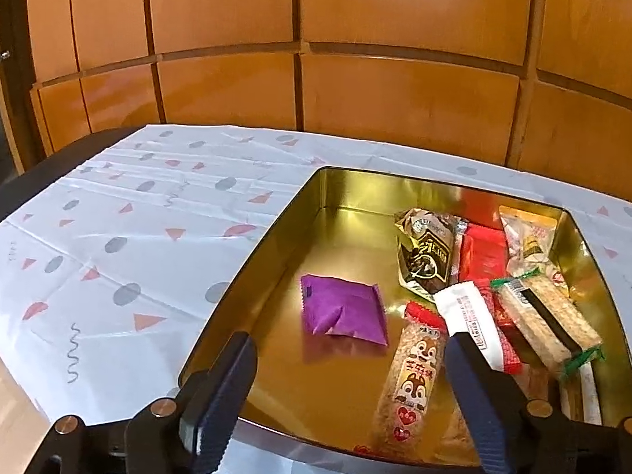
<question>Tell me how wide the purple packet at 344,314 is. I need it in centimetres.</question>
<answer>4.0</answer>
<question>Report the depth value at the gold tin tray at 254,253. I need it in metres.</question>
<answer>0.255</answer>
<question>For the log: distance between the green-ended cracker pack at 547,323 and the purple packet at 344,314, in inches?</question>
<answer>5.7</answer>
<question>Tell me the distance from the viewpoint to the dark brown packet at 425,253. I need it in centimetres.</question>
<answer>29.3</answer>
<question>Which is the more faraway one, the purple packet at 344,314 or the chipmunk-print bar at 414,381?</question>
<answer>purple packet</answer>
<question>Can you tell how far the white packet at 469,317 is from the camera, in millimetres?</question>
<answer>230</answer>
